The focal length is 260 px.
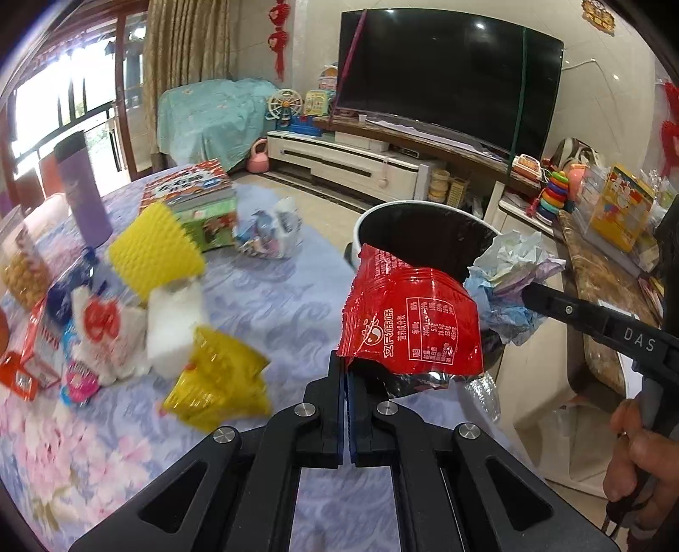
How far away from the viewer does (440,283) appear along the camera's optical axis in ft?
0.332

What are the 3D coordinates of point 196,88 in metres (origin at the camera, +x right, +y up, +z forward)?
(-1.195, 1.640, 1.391)

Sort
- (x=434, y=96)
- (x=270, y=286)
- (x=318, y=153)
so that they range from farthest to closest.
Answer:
(x=318, y=153), (x=434, y=96), (x=270, y=286)

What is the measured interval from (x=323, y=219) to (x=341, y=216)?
9.8 centimetres

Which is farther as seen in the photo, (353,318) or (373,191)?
(373,191)

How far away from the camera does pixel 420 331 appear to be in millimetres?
91

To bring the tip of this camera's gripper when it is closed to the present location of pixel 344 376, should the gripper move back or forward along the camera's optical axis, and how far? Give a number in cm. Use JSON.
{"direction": "back", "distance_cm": 3.2}

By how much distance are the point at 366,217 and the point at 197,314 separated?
8.11 inches

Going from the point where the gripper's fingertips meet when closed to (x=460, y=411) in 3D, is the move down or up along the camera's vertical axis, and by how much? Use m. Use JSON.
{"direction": "down", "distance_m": 0.050}

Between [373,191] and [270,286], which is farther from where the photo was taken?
[373,191]

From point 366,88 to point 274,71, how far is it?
924mm

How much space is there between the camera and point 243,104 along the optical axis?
1.368m

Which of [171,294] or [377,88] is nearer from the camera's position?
[171,294]

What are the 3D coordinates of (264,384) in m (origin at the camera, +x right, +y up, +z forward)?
(-0.052, -0.062, 0.160)

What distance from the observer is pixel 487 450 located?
0.178ft

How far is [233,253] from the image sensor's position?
0.861 feet

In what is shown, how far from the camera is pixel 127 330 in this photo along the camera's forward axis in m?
0.146

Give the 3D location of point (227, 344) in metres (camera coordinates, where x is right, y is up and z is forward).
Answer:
(-0.069, -0.032, 0.143)

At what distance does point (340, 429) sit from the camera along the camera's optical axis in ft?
0.239

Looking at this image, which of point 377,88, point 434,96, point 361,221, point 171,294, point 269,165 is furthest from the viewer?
point 269,165

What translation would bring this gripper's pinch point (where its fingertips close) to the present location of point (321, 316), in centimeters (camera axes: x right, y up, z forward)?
(-1.8, 1.4, 7.8)

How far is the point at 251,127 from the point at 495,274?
1.845 metres

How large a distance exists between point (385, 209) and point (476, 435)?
0.292 meters

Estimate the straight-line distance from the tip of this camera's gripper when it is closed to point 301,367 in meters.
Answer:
0.060

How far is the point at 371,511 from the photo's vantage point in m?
0.114

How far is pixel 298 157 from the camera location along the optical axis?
4.817ft

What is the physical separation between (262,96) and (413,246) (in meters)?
1.745
